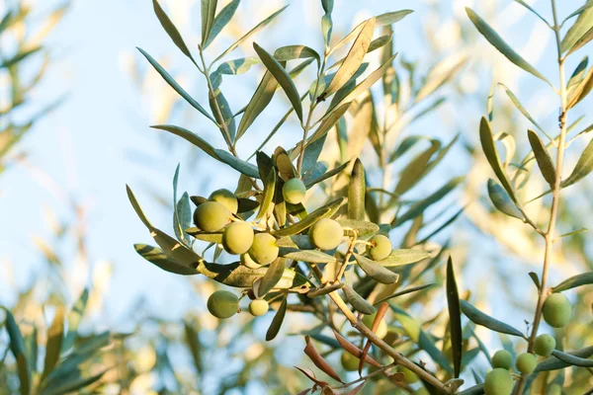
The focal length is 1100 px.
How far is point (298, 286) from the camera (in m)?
0.499
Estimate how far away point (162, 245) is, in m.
0.484
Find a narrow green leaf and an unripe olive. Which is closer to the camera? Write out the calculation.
Narrow green leaf: pixel (455, 318), depth ≈ 53.4 cm
Unripe olive: pixel (211, 216), depth ≈ 45.5 cm
Comparison: 45.5 < 53.4
Closer to the camera: unripe olive
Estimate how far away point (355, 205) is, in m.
0.515
